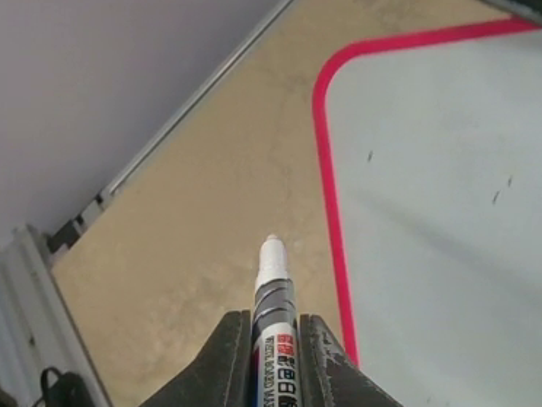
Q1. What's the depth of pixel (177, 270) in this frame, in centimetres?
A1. around 53.1 cm

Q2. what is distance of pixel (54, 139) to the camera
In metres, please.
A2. around 0.620 m

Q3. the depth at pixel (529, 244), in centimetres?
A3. around 23.9 cm

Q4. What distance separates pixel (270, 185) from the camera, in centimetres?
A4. around 51.6 cm

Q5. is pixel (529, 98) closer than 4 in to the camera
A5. nope

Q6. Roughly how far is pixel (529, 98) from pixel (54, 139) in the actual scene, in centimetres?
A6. around 49.8 cm

